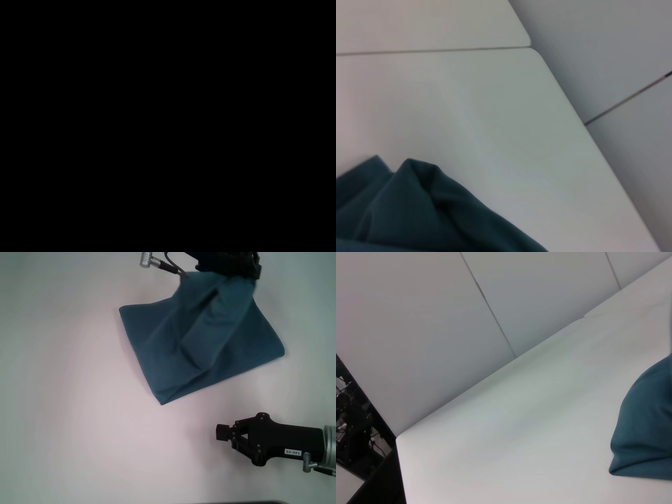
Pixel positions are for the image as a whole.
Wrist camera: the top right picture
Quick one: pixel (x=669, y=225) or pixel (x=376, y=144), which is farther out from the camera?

pixel (x=669, y=225)

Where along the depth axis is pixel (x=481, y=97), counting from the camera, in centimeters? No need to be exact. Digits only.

50

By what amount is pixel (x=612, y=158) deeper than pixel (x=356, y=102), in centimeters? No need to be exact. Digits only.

32

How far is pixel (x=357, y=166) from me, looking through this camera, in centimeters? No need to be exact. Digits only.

32

